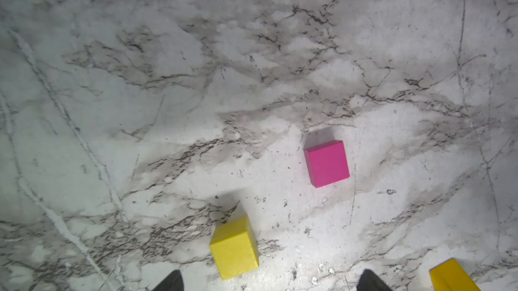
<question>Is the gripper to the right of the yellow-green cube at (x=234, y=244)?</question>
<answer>Yep.</answer>
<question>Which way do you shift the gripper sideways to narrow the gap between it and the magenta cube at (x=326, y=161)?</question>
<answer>Right.</answer>
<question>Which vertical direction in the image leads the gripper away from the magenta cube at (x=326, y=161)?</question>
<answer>Down.</answer>
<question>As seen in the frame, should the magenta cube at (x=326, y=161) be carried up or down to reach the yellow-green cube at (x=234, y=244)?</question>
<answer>Down.</answer>
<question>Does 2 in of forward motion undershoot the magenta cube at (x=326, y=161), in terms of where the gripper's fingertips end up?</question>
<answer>Yep.</answer>
